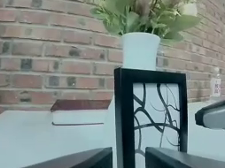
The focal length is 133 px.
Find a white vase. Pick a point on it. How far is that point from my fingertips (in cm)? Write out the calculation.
Where the fingertips would meet: pixel (140, 138), depth: about 11.0 cm
White vase: pixel (139, 50), depth: about 17.4 cm
Forward = object depth - fingertip depth = 17.4 - 11.0 = 6.4 cm
Right of the fingertips: about 0.3 cm
Down from the fingertips: about -9.0 cm
Distance = sqrt(forward^2 + right^2 + down^2) = sqrt(6.4^2 + 0.3^2 + (-9.0)^2) = 11.0 cm
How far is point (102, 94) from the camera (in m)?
0.544
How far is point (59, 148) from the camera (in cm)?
22.7
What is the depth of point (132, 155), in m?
0.128
